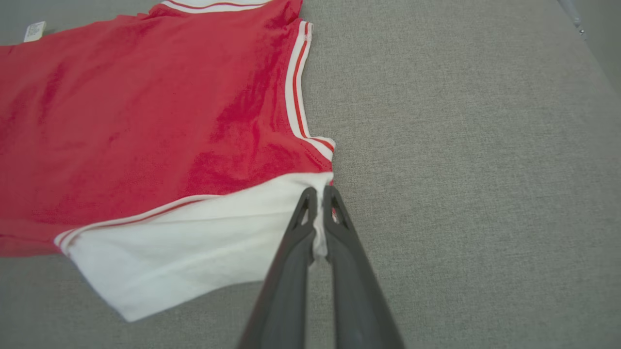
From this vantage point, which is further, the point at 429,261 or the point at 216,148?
the point at 216,148

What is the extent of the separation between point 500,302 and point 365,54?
236 mm

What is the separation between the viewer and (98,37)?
255 millimetres

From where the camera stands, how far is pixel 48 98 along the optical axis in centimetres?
23.9

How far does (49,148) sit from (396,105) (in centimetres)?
33.0

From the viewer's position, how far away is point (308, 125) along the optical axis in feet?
0.687

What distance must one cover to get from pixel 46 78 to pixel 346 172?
1.118ft

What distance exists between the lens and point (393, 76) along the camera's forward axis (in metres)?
0.222

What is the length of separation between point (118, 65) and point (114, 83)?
0.078ft

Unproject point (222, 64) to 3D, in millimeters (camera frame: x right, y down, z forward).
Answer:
(-84, -106, 231)

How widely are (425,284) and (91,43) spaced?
40.6 centimetres

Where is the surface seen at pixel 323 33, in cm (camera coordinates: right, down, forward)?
(1.5, -14.4, 24.5)

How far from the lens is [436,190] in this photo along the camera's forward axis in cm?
18.9

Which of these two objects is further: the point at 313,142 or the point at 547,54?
the point at 547,54

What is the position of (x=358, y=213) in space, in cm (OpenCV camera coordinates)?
(3.9, 3.2, 18.8)

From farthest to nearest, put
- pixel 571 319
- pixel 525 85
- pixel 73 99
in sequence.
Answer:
1. pixel 73 99
2. pixel 525 85
3. pixel 571 319

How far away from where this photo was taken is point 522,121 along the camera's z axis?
0.203 meters

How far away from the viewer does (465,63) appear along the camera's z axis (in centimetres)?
22.4

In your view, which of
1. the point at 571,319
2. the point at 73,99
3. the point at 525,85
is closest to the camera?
the point at 571,319

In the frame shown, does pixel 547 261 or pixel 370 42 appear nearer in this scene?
pixel 547 261

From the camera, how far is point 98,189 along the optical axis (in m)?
0.204

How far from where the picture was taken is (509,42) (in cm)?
23.2

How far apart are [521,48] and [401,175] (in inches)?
7.49
